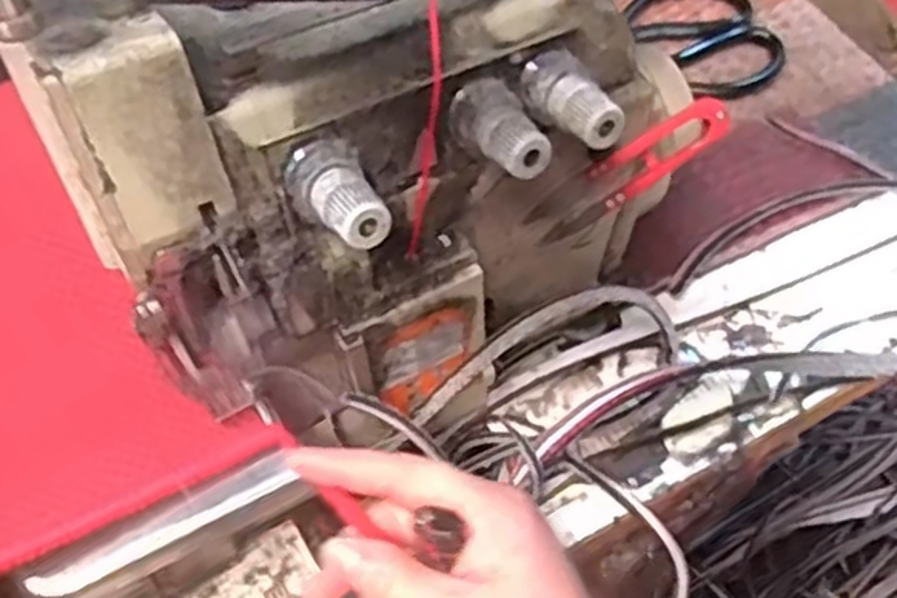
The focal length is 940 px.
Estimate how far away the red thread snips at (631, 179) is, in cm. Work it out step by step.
Endpoints: (541, 238), (730, 113)
True size ≈ 10.1 cm
Size in pixels = √((730 − 541)² + (238 − 113)²) = 227 px
Distance = focal length × true size / size in pixels = 940 × 10.1 / 227 = 41.8 cm
